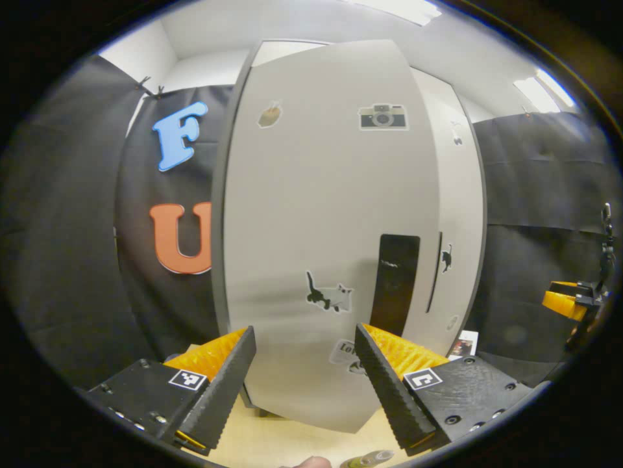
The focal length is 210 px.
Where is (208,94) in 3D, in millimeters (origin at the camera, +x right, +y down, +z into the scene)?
(-381, -595, 534)

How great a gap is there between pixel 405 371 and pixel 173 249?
0.69 metres

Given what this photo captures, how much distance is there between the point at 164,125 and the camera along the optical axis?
506 mm

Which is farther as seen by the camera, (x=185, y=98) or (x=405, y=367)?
(x=185, y=98)

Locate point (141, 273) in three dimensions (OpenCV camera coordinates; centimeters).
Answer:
(-57.5, 14.7, 51.4)

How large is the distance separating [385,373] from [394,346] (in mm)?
27

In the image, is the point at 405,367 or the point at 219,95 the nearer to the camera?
the point at 405,367

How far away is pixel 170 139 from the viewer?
525 mm

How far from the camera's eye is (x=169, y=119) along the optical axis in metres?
0.51

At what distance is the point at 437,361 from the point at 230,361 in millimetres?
112

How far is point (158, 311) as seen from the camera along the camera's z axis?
55.2 centimetres

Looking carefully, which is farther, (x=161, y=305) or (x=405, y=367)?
(x=161, y=305)

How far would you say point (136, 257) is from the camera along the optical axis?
50.2cm

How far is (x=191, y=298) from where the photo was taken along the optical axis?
1.946 feet

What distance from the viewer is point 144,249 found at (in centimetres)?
51.3

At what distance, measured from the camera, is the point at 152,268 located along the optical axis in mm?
530

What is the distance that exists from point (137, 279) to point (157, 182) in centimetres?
38.2
